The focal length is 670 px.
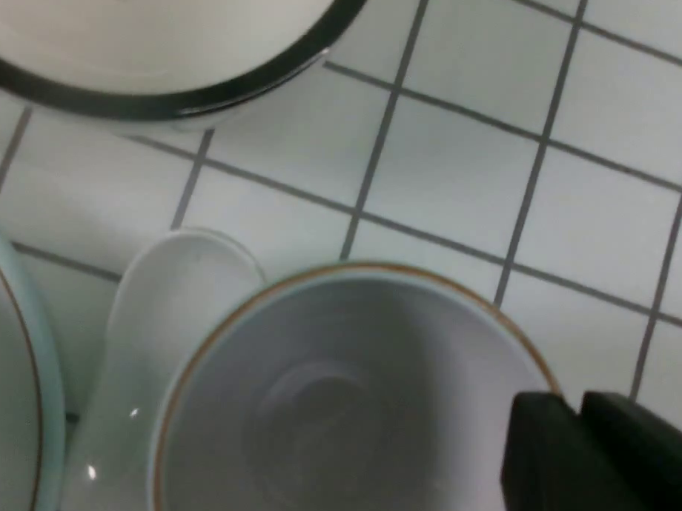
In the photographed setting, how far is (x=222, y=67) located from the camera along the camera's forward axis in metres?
0.172

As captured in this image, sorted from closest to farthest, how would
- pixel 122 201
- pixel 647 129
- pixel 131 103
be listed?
pixel 131 103 < pixel 122 201 < pixel 647 129

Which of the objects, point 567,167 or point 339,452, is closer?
point 339,452

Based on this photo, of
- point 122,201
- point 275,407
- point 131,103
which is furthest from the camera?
point 122,201

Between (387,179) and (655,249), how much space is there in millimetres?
83

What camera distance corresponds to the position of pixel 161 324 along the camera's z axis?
0.170 meters

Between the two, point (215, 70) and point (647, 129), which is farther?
point (647, 129)

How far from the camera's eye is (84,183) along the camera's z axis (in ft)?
0.595

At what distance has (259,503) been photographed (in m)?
0.158

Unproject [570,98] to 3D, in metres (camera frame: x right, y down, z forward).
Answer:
(0.068, -0.047, 0.204)

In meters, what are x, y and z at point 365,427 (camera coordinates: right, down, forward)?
(0.006, 0.043, 0.165)

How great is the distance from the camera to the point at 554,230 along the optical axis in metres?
0.199

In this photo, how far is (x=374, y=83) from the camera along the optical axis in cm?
19.6

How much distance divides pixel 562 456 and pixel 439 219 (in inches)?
4.30

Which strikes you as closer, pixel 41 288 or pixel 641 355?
pixel 41 288

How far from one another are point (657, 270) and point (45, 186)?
17.6cm

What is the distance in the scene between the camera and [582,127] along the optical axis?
0.668 feet

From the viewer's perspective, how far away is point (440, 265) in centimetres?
19.3

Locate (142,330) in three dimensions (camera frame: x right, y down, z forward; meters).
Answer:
(-0.050, 0.019, 0.169)

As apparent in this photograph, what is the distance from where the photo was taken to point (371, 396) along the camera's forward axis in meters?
0.164

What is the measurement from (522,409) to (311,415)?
2.79 inches

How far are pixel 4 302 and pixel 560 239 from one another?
5.92 inches

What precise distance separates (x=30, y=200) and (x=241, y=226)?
0.056 meters
